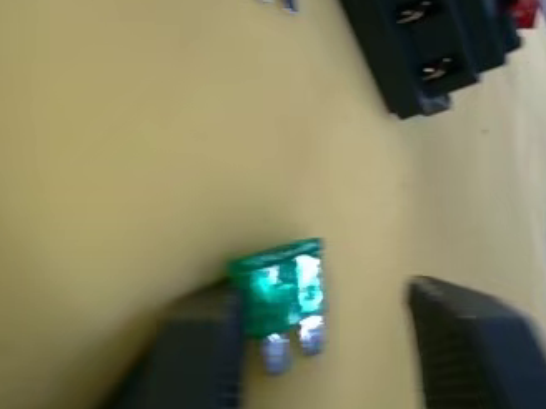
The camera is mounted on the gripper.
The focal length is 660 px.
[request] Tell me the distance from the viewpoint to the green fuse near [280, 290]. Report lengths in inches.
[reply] About 3.8in.
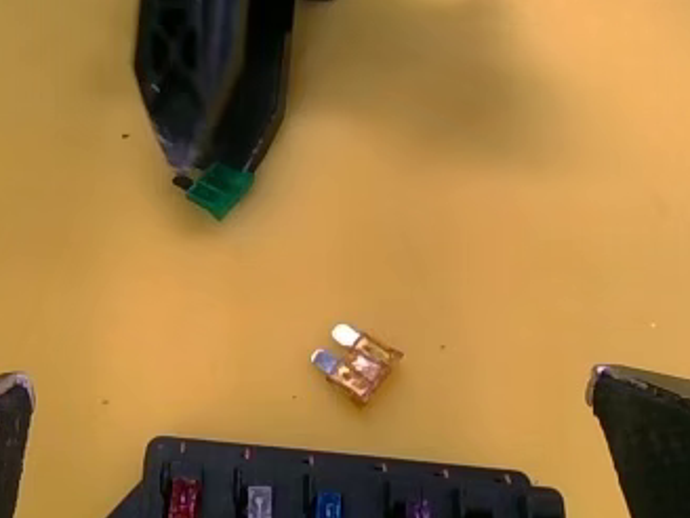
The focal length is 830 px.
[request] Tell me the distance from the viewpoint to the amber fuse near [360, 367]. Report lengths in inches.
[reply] About 8.3in.
